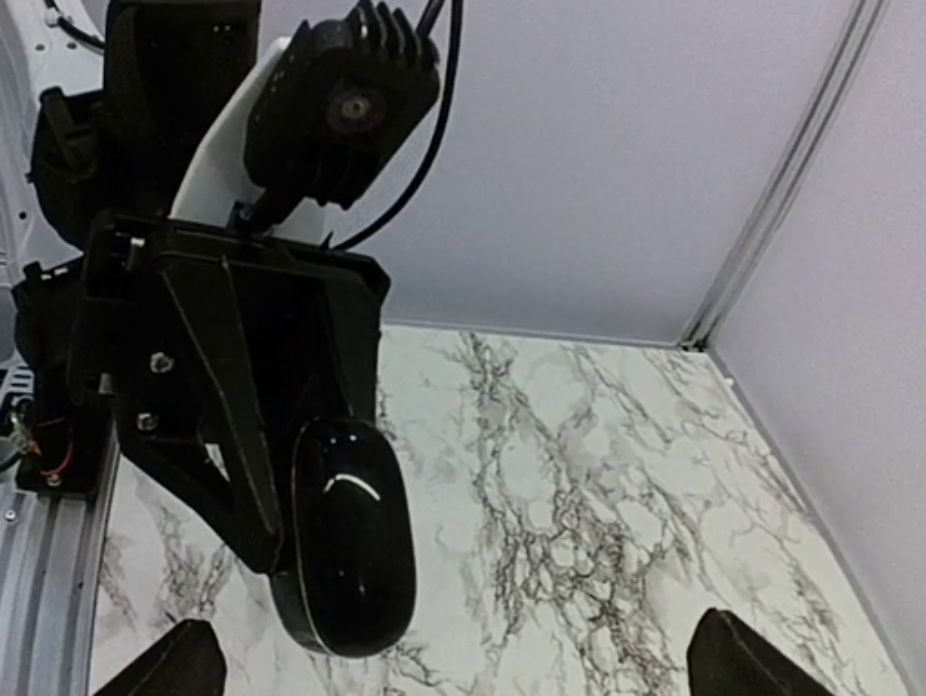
Which direction, left or right, aligns the end effector with the charging case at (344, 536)?
Answer:
Left
How much approach distance remains between the fingertips and the charging case?
Answer:
26 mm
vertical gripper-frame offset to the charging case?
Answer:
3 mm up
